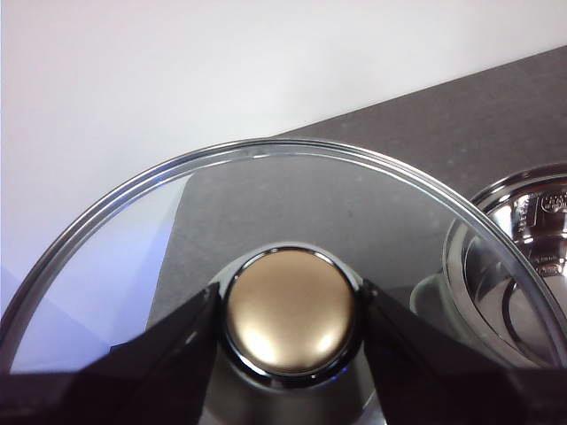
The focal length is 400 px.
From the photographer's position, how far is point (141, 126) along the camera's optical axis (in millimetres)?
799

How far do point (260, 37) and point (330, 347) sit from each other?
2.297 feet

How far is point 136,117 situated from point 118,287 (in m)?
0.34

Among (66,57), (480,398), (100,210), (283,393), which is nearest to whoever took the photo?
(480,398)

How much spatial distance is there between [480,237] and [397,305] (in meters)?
0.08

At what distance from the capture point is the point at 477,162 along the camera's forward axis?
633 millimetres

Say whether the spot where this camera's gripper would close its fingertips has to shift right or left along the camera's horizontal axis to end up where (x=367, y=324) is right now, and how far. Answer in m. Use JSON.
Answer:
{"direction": "right", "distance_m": 0.022}

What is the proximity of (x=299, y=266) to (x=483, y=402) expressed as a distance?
0.196ft

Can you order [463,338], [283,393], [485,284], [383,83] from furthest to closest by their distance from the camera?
[383,83], [485,284], [463,338], [283,393]

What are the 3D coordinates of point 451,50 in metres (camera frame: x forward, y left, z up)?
(0.756, -0.301, 0.303)

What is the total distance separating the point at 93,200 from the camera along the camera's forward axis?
3.006 ft

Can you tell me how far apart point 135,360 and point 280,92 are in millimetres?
755

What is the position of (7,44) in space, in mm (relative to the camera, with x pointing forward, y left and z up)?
(667, 470, 281)

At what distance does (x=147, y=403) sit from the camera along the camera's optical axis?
0.08 meters

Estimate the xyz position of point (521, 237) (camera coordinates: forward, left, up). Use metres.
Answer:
(0.435, -0.248, -0.027)

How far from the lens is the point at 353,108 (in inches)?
32.75

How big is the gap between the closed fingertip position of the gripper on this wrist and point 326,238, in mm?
505

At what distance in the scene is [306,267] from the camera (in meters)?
0.11

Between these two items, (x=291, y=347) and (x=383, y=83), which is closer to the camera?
(x=291, y=347)

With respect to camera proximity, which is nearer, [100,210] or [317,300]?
[317,300]

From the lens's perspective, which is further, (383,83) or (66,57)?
(383,83)

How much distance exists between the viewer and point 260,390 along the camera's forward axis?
11.2cm

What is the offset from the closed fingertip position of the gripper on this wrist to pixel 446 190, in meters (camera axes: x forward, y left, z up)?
(0.039, -0.067, 0.036)

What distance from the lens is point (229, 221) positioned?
0.74 metres

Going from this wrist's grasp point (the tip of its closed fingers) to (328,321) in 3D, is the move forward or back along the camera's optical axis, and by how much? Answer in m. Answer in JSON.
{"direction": "back", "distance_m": 0.025}

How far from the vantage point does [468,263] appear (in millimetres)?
394

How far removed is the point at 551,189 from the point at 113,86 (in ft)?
2.31
